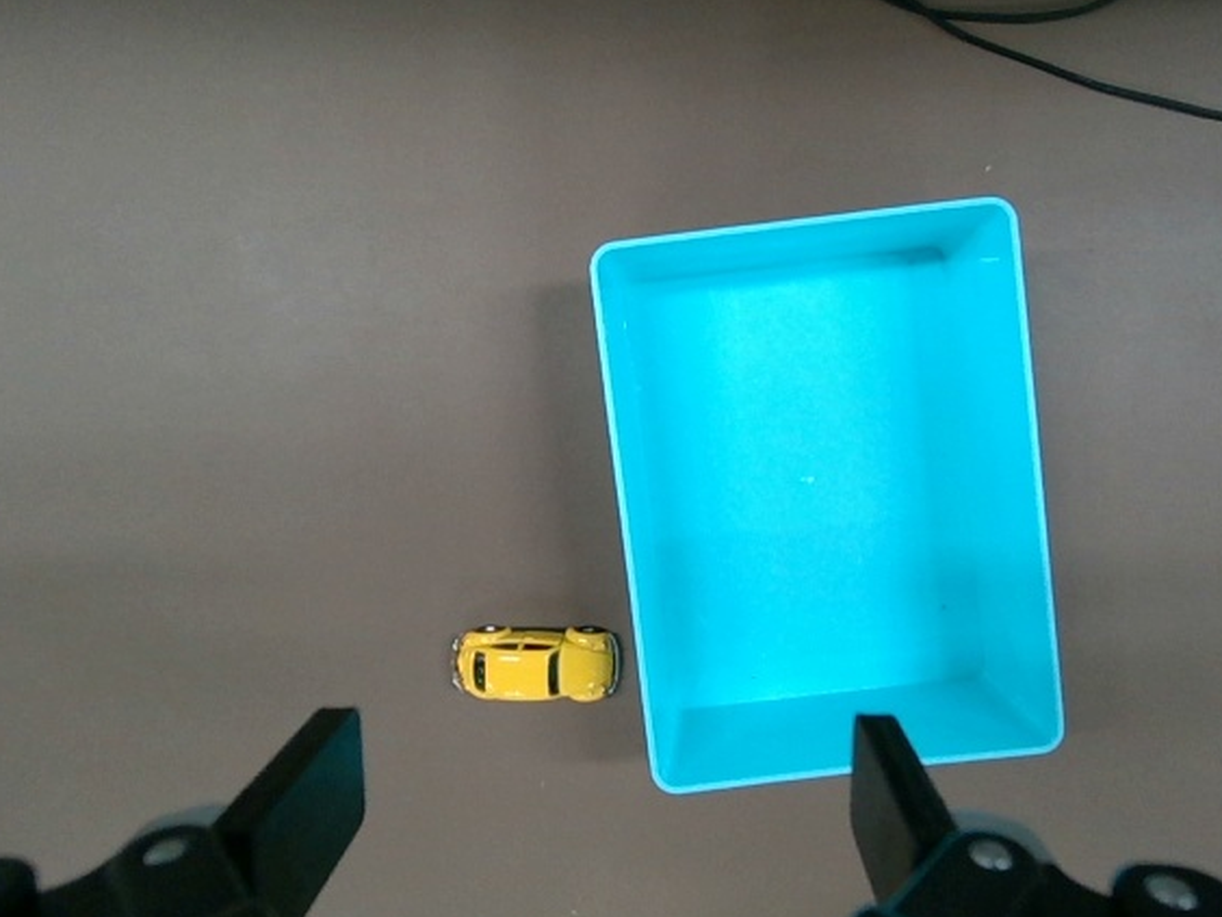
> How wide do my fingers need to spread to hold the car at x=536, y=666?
Probably around 4.6 centimeters.
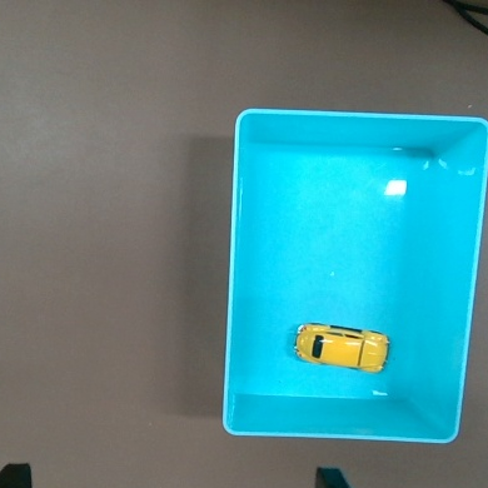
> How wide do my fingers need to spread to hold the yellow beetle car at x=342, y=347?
Probably around 4.4 centimeters.
